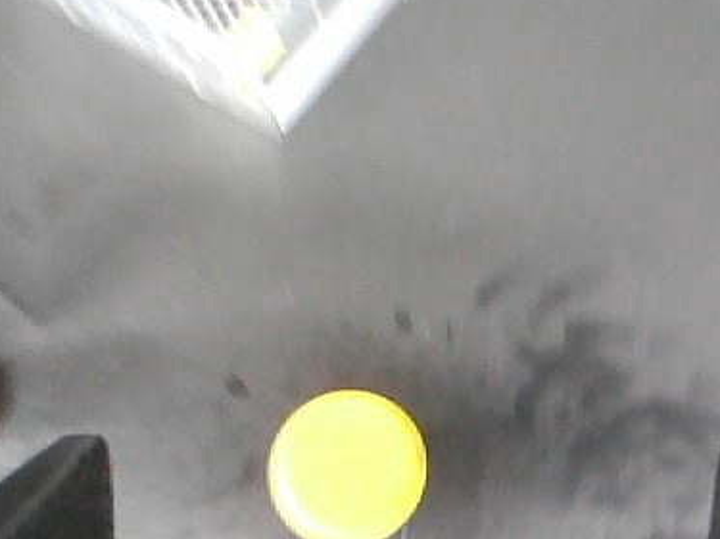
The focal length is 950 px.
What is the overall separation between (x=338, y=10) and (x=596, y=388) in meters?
0.17

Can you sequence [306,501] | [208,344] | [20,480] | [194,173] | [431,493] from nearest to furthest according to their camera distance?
[20,480]
[306,501]
[431,493]
[208,344]
[194,173]

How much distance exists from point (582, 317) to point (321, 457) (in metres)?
0.13

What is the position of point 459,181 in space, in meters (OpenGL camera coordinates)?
(0.037, 0.033, -0.348)

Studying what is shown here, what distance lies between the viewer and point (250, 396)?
0.33 meters

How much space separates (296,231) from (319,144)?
0.04 meters

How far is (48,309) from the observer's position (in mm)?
340

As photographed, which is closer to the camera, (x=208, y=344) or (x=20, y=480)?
(x=20, y=480)

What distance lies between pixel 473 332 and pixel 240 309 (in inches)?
3.21

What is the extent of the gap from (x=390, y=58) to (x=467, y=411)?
0.466ft

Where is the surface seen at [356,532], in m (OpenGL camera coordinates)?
(-0.001, -0.065, -0.236)

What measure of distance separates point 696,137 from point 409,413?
0.15m

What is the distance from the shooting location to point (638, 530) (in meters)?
0.30

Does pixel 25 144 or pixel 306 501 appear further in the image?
pixel 25 144

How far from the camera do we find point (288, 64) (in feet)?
1.16

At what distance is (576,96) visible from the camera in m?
0.36

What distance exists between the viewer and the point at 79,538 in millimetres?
110

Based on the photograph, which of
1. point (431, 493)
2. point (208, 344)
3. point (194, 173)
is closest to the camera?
point (431, 493)

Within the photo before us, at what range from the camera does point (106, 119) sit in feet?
1.20

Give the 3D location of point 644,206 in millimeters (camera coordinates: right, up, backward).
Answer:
(103, 23, -340)

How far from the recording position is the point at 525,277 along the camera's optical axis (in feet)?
1.09

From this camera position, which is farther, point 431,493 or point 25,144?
point 25,144

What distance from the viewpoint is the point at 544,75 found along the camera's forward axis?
362mm
